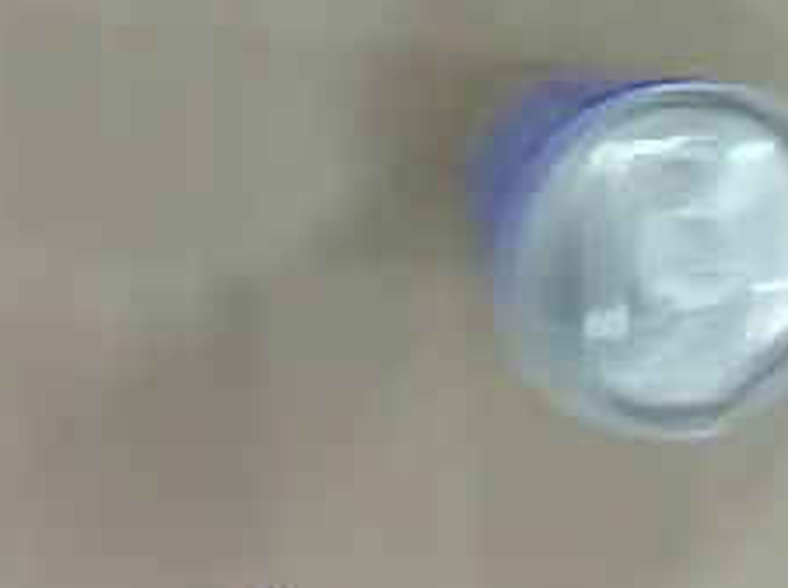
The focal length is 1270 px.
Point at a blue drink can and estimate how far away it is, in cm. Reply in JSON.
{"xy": [670, 222], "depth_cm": 17.9}
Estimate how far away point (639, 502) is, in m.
0.324
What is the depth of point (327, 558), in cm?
31.4
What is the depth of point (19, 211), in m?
0.293
